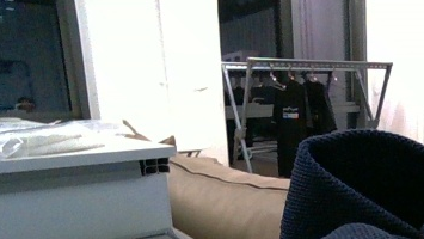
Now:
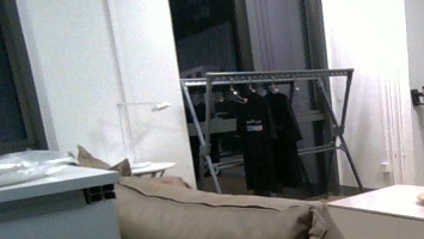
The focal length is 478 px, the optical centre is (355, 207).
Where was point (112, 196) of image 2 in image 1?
[166, 170]
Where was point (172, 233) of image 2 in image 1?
[217, 211]
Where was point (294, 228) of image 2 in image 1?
hidden
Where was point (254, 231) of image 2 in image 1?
hidden
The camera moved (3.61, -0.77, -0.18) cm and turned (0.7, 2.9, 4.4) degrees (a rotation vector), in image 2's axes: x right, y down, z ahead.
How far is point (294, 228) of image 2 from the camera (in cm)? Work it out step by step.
In image 1: hidden, so can't triangulate
Depth by eye ≈ 67.2 cm
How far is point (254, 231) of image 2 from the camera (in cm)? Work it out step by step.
In image 1: hidden, so can't triangulate
Depth by eye ≈ 72.0 cm
